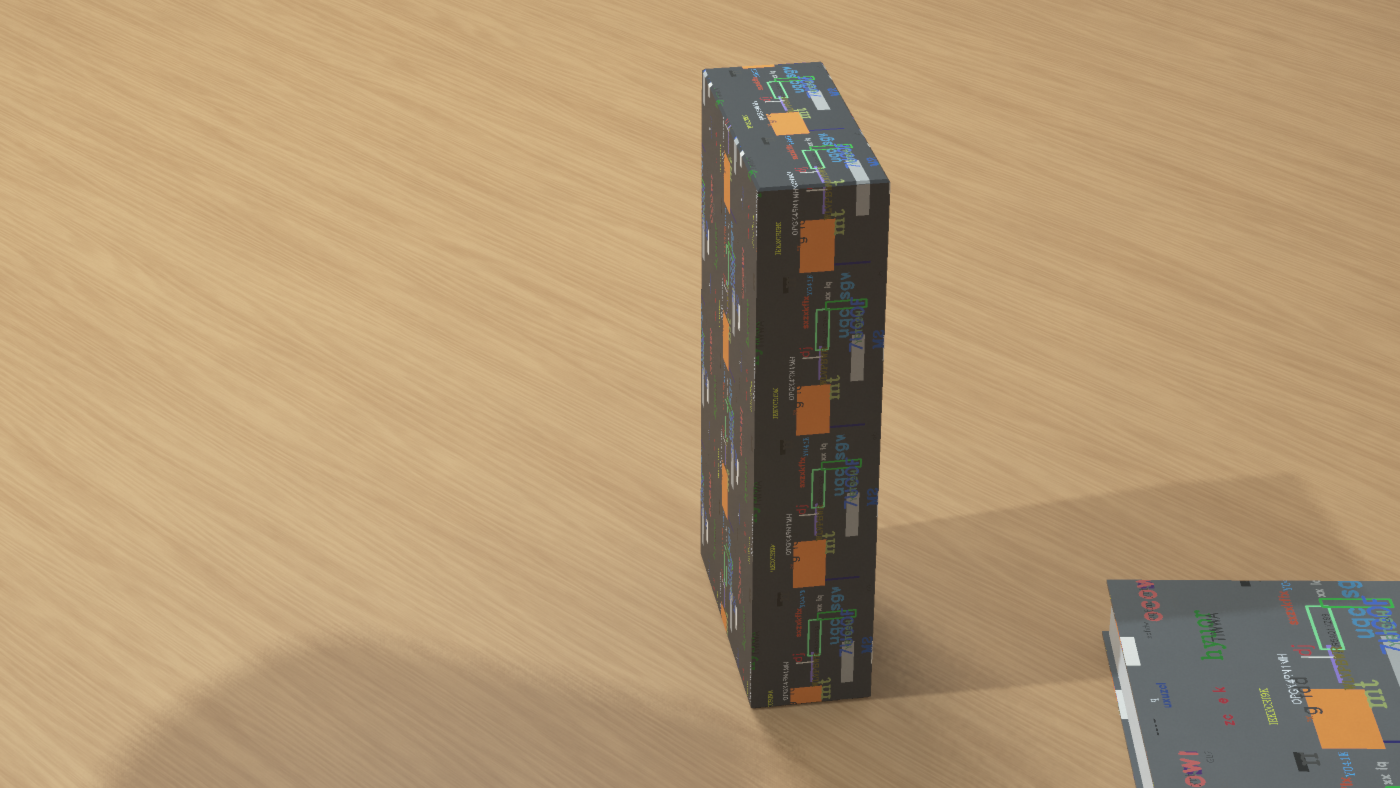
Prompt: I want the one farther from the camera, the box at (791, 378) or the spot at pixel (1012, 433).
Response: The spot at pixel (1012, 433) lies farther out.

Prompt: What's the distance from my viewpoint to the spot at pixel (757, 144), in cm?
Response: I'd say 77.6cm.

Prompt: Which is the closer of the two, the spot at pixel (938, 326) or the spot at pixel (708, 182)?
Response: That's the spot at pixel (708, 182).

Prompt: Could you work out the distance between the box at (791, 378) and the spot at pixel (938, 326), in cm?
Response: It's about 28.8cm.

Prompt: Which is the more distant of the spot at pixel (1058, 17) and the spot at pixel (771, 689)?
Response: Farther: the spot at pixel (1058, 17)

